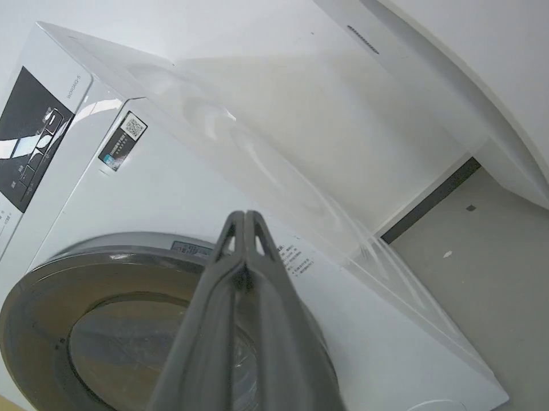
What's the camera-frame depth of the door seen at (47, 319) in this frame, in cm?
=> 36.4
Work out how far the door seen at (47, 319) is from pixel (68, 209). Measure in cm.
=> 18.3
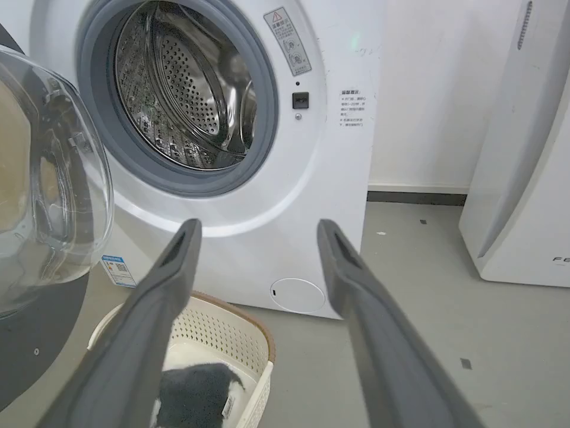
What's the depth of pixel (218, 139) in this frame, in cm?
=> 86.0
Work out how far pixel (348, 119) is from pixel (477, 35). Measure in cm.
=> 60.6
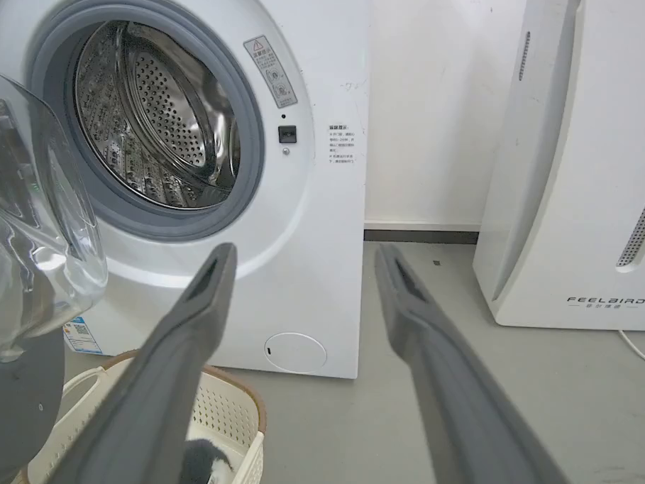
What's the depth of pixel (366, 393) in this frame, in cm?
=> 66.2
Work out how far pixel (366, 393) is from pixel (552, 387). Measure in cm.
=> 33.7
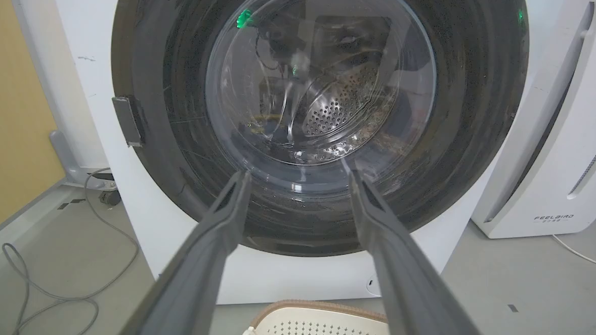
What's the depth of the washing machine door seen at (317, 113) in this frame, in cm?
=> 38.3
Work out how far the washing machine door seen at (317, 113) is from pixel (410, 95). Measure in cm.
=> 13.8
